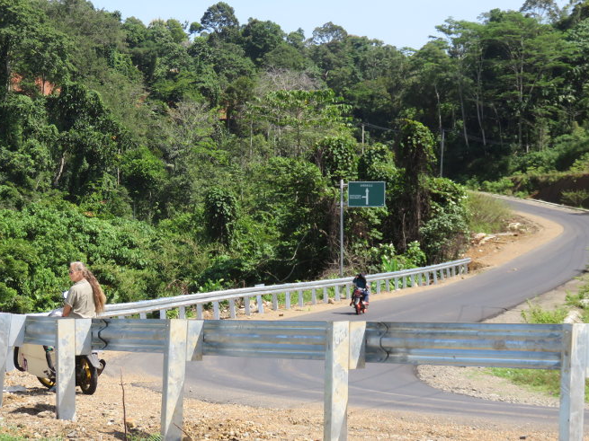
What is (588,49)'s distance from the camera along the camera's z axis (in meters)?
80.6

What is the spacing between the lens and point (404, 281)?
29303 mm

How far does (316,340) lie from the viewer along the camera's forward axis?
6069mm

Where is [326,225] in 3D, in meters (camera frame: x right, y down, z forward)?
(1.47, 0.25, 33.98)

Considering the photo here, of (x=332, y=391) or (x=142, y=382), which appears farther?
(x=142, y=382)

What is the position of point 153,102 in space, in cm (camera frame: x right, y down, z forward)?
(-1406, -1173, 7380)

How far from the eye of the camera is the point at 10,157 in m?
46.7

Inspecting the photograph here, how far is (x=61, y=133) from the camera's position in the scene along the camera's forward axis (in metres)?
51.7

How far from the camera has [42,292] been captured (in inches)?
1095

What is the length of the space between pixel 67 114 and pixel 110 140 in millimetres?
3465

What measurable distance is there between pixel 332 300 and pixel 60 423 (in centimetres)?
1793

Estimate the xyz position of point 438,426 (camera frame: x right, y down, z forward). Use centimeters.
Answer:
(150, 214, 779)

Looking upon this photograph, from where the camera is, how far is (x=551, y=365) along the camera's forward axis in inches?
207

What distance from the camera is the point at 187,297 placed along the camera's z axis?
1816 cm

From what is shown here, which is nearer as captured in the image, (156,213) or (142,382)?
(142,382)

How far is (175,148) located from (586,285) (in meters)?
41.3

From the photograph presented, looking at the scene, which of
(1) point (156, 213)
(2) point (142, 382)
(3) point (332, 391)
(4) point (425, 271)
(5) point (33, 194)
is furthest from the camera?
(1) point (156, 213)

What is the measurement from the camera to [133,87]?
74061mm

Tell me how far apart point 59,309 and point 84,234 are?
25520mm

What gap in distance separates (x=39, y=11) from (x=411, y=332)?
2244 inches

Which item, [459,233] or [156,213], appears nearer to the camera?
[459,233]

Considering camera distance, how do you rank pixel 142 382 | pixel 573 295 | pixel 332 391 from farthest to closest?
pixel 573 295, pixel 142 382, pixel 332 391

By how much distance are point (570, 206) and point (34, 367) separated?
6262 centimetres
